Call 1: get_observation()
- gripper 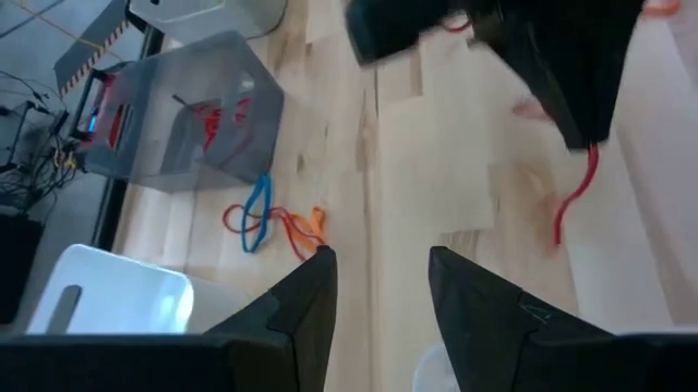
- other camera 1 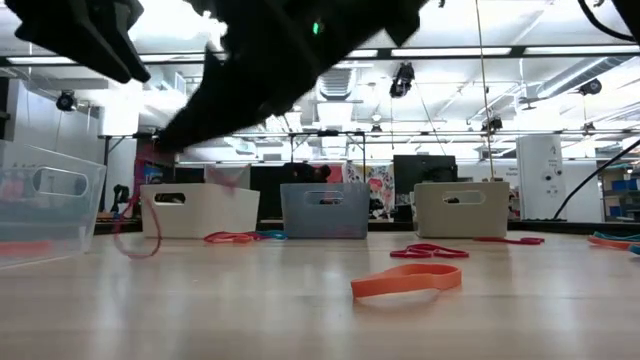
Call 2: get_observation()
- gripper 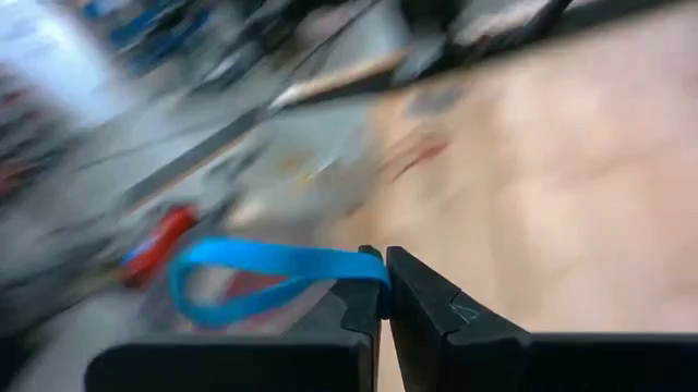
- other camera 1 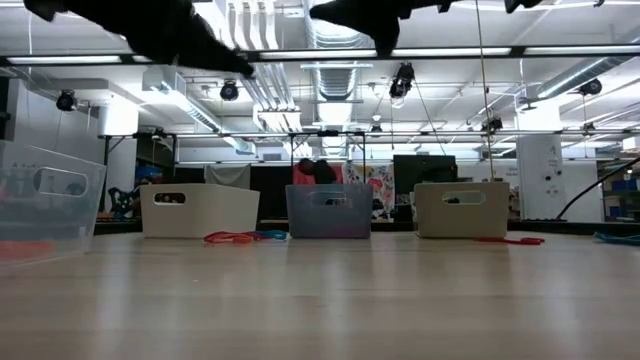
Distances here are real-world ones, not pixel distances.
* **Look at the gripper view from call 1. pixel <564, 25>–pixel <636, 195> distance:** 0.14 m
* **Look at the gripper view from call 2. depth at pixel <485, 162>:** 0.41 m
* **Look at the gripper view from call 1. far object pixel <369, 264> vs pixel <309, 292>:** pixel <369, 264>
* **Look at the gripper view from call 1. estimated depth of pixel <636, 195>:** 0.23 m
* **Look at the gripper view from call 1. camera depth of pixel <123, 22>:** 2.69 m
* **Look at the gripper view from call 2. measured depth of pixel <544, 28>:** 0.52 m
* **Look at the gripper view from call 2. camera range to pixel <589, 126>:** 0.38 m
